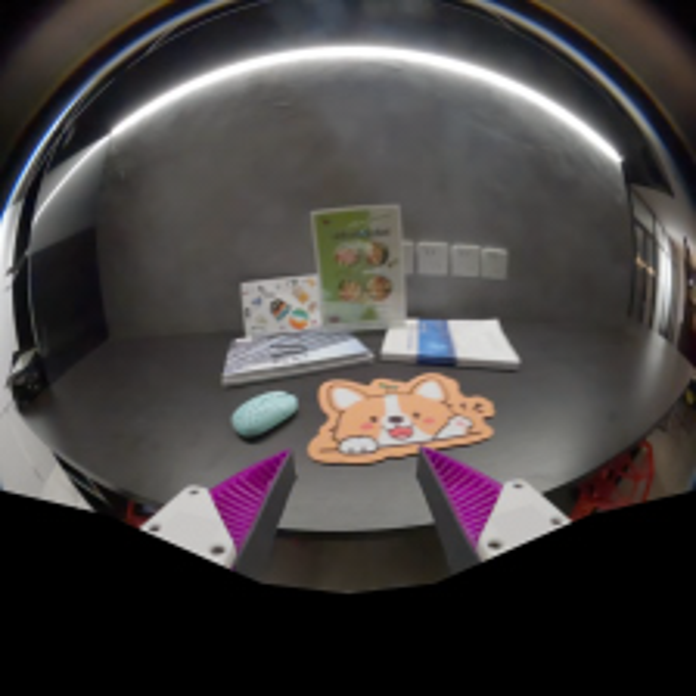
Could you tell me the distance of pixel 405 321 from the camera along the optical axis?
695 millimetres

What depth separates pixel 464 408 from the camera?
1.267 ft

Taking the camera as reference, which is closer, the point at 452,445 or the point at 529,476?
the point at 529,476

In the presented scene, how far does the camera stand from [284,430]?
364 mm

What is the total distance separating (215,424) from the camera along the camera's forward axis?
1.218ft

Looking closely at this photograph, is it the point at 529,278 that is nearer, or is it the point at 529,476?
the point at 529,476

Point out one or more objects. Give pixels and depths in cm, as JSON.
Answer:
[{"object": "small round pale mouse", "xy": [265, 411], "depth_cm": 35.8}, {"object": "flat keyboard", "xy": [293, 358], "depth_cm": 54.8}]

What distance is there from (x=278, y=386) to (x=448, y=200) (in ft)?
2.12

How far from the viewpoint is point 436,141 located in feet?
1.85

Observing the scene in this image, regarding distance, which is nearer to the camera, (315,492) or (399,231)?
(315,492)

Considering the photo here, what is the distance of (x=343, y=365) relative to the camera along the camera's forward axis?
1.755 ft

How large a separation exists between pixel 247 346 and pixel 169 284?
0.40 metres

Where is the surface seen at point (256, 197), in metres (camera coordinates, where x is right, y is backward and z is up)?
(-0.253, -0.633, 0.411)

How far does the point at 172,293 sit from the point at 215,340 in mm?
243

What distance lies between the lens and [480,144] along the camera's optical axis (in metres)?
0.56

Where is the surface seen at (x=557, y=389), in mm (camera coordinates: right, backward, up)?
(402, -401, -82)

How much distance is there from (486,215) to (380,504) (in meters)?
0.77

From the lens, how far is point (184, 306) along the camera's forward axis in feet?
2.44
